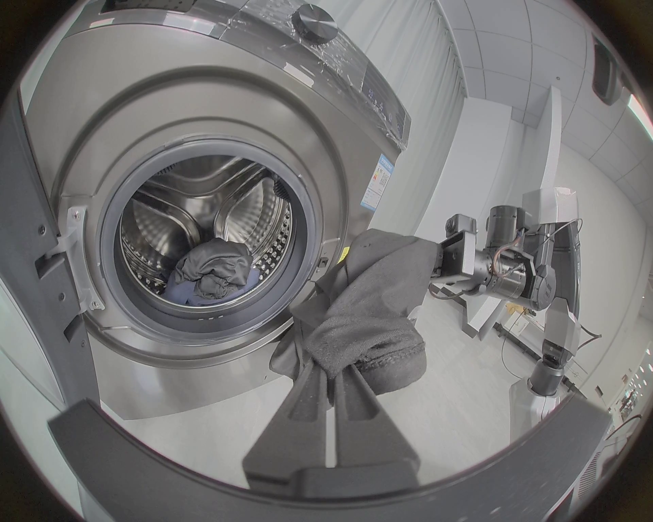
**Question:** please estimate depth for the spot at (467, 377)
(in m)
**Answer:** Estimated at 0.807m.

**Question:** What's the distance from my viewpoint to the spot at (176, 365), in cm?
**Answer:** 23.2cm.

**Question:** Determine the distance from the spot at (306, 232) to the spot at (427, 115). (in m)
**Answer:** ~1.855m

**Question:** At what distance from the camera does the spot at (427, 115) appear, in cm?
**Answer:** I'd say 119.4cm.

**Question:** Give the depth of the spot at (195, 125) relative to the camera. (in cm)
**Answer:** The camera is 12.3cm from the spot at (195, 125).

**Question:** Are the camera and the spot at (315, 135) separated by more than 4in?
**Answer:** yes

